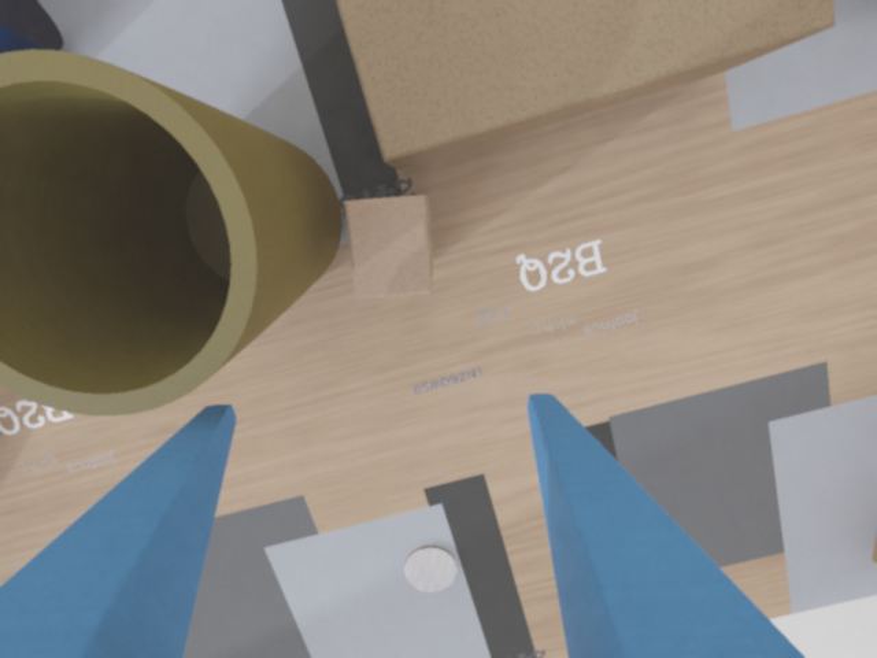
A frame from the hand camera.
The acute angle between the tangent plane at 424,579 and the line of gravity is 90 degrees.
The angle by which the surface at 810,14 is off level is 0 degrees.
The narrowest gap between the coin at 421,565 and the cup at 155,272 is 11.8cm.
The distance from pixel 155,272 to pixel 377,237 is 7.6cm.
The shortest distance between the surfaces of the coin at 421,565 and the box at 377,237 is 12.0cm.
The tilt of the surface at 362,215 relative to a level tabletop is 0 degrees.
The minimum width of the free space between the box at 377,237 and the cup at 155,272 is 1.0cm.
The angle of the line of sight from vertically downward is 15 degrees.
